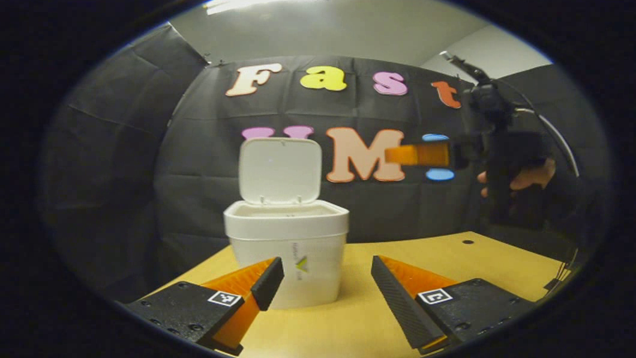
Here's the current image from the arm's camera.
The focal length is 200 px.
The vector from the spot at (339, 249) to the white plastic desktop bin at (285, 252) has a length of 99 mm.
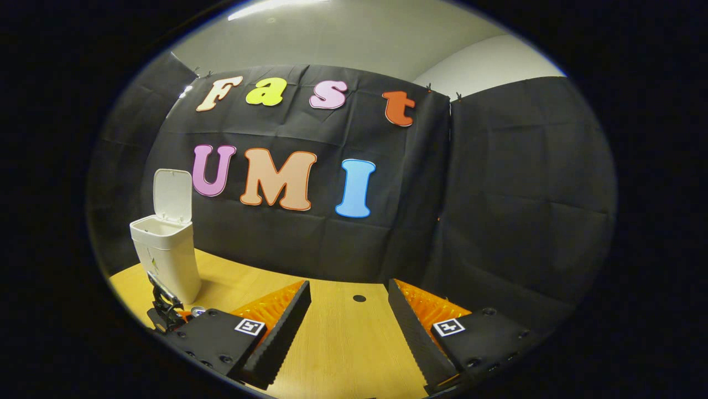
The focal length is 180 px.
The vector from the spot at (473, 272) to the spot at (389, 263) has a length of 416 mm.
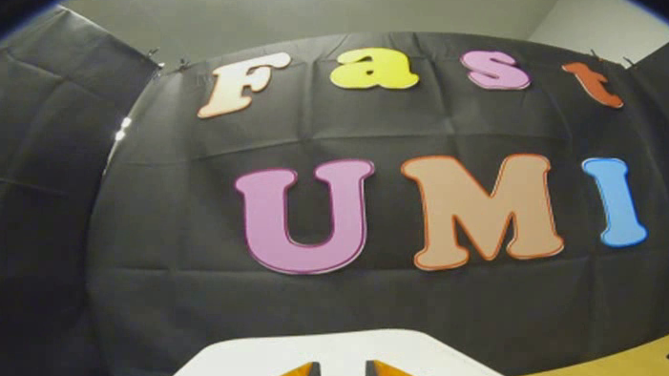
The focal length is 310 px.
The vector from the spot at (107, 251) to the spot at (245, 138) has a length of 516 mm.
